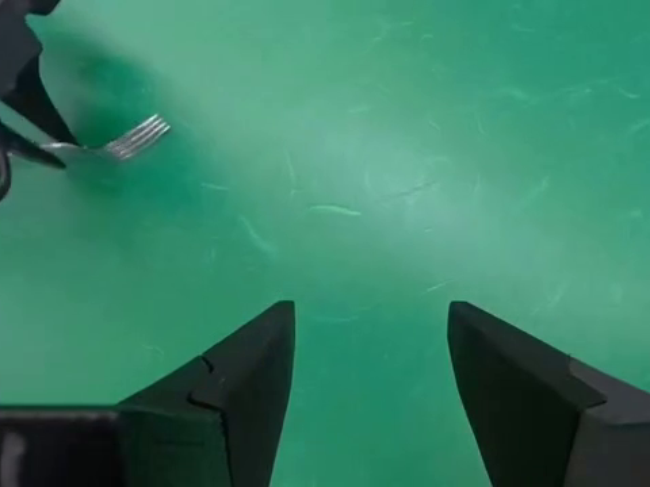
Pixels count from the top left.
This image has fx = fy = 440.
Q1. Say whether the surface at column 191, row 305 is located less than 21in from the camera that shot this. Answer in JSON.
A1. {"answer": true}

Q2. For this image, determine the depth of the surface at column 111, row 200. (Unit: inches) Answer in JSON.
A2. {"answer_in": 13.8}

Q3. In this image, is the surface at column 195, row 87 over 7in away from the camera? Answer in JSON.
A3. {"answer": true}

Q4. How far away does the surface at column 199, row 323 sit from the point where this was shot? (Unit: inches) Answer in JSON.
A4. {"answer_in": 12.8}

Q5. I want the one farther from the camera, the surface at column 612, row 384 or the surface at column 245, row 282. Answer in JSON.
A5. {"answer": "surface at column 245, row 282"}

